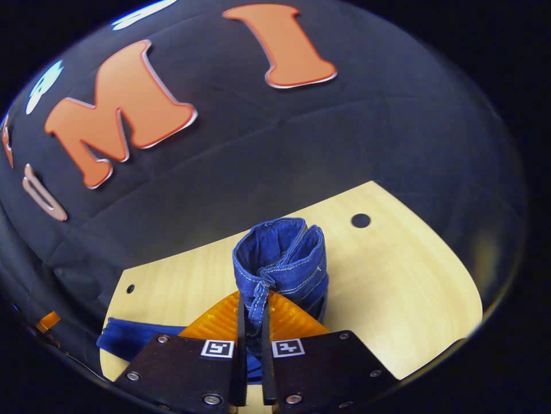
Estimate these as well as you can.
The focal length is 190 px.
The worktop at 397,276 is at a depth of 300 mm.
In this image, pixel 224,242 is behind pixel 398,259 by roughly 252 mm.
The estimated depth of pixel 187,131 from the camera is 329 mm.
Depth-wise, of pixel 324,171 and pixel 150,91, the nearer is pixel 150,91.
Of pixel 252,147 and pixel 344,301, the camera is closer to pixel 344,301.
